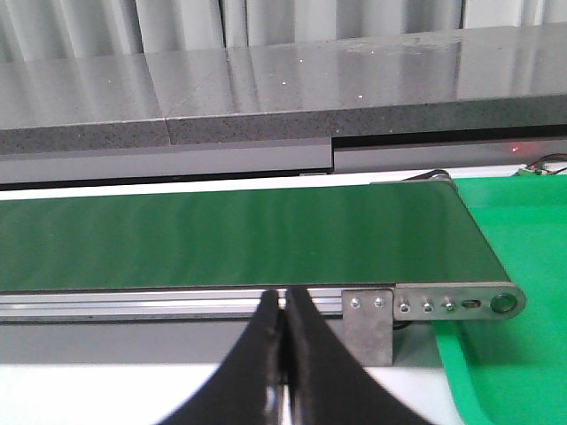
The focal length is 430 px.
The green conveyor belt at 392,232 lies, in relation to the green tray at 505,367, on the left side of it in the image.
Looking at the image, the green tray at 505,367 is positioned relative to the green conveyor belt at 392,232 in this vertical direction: down.
